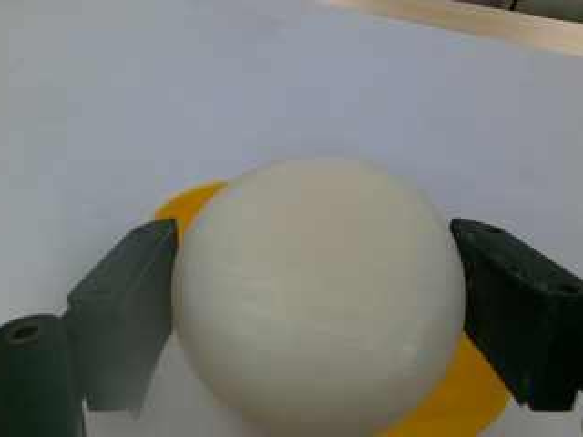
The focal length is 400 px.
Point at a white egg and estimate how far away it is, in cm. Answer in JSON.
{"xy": [317, 283], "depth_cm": 7.1}
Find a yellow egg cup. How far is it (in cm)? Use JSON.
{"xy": [461, 406], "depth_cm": 10.2}
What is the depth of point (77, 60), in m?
0.322
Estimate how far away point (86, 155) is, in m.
0.256
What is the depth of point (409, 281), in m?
0.071
